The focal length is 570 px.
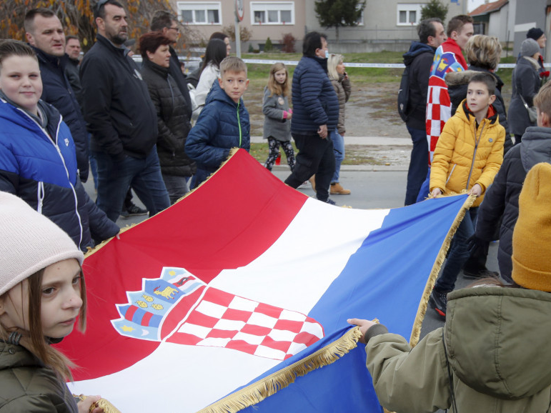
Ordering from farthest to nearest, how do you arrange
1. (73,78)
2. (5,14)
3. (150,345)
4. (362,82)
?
1. (362,82)
2. (5,14)
3. (73,78)
4. (150,345)

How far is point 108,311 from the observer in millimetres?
2905

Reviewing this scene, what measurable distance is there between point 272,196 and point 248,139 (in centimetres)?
106

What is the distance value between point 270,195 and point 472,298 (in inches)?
113

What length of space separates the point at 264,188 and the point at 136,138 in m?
1.24

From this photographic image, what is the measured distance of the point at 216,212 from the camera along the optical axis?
3907 millimetres

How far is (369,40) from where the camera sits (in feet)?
144

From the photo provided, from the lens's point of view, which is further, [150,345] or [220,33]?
[220,33]

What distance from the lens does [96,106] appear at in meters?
4.61

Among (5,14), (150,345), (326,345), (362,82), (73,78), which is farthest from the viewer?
(362,82)

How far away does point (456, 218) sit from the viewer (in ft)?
11.7

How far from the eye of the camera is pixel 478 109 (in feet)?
14.1

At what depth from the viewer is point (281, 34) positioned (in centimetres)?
4372

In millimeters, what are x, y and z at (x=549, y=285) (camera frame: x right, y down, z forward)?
(754, 217, 1554)

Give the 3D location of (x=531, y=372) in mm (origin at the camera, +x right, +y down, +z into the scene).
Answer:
(649, 421, 1431)

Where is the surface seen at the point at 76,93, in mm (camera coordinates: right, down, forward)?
(-2288, -1305, 6577)

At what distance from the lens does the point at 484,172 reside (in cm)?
430

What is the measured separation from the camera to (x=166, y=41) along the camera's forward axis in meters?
5.30

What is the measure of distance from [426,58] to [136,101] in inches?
123

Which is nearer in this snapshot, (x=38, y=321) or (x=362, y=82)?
(x=38, y=321)

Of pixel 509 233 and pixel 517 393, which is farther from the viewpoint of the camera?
pixel 509 233

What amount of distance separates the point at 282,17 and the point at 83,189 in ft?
143

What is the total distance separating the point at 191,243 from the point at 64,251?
207 centimetres
